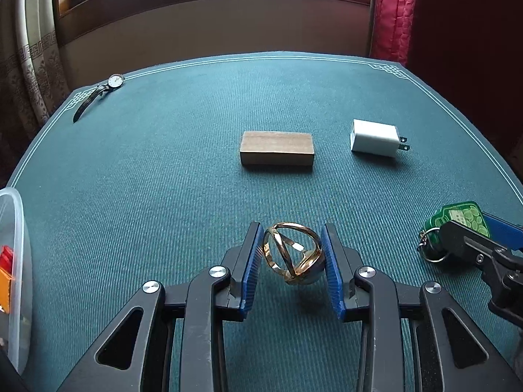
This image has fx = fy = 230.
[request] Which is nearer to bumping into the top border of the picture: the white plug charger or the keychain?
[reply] the white plug charger
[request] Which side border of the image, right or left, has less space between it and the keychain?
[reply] right
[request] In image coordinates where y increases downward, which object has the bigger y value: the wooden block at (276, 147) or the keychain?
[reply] the keychain
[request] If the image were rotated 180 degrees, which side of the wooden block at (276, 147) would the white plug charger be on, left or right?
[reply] left
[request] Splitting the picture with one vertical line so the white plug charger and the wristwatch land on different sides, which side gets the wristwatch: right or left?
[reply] left
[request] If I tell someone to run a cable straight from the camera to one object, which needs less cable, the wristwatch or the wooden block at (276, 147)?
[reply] the wooden block
